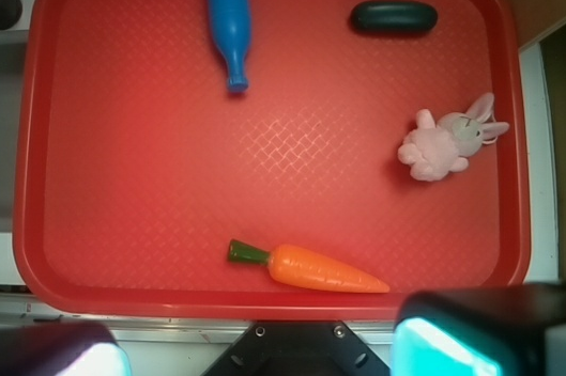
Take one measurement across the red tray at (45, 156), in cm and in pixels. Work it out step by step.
Actual size: about 41.0 cm
Opposite edges: (19, 132), (524, 136)
Apparent size = sqrt((524 - 19)^2 + (136 - 132)^2) = 505 px
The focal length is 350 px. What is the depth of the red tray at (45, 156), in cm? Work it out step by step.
Depth = focal length * actual size / apparent size = 350 * 41.0 / 505 = 28.4 cm
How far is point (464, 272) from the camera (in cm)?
28.6
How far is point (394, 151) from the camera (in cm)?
29.2
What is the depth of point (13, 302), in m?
0.278
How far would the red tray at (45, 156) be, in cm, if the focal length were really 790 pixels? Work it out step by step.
Depth = focal length * actual size / apparent size = 790 * 41.0 / 505 = 64.1 cm
